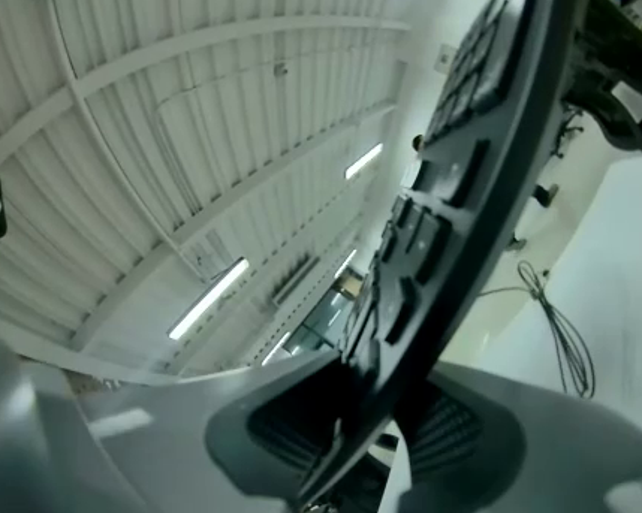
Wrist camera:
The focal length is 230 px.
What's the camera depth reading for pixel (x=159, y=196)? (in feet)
~5.8 ft.
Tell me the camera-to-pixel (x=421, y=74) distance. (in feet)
~9.4 ft.
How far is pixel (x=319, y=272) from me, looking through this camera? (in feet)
~16.9 ft.
